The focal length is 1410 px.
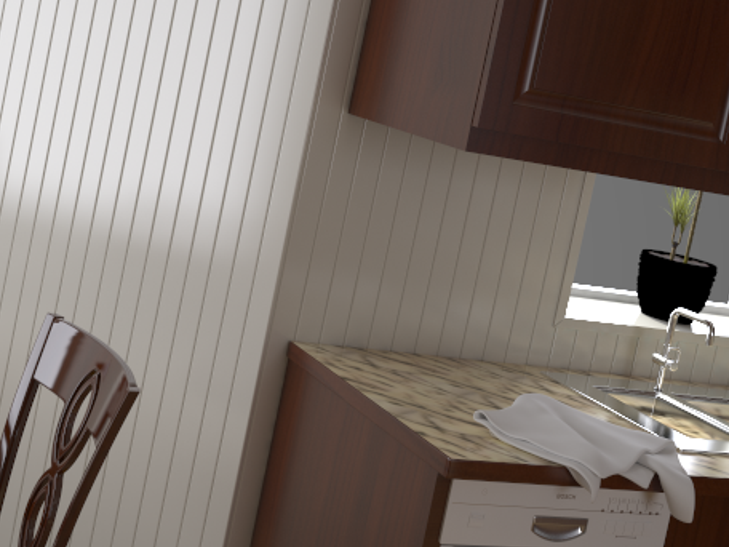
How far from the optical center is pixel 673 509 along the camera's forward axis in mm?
2327

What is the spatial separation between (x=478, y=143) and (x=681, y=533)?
74 cm

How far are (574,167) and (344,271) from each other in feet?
1.82

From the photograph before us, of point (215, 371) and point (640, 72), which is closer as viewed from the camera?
point (640, 72)

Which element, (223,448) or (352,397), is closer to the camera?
(352,397)

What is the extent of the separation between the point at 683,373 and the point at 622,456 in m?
0.85

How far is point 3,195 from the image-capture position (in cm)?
302

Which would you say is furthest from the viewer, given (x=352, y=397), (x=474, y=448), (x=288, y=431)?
(x=288, y=431)

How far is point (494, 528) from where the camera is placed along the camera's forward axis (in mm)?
2276

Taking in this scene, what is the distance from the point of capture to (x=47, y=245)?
2.96 meters

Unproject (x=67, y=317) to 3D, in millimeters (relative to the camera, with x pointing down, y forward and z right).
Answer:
(93, 2934, -617)

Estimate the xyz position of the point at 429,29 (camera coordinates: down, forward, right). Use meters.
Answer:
(-0.42, 2.41, 0.11)

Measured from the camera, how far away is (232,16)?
2.70 m

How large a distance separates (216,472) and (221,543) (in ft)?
0.43

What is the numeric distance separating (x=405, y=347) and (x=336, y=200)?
34 centimetres

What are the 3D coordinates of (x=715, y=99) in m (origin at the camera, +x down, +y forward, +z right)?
(-0.30, 2.44, 0.59)

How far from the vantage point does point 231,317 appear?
2.72 metres

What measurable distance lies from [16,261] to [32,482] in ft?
1.52

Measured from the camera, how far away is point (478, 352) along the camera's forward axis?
291cm

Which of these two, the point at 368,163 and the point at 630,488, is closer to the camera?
the point at 630,488

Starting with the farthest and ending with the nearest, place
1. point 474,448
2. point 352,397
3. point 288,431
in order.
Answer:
1. point 288,431
2. point 352,397
3. point 474,448

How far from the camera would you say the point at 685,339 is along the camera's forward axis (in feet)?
10.2

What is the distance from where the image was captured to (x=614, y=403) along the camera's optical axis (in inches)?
109
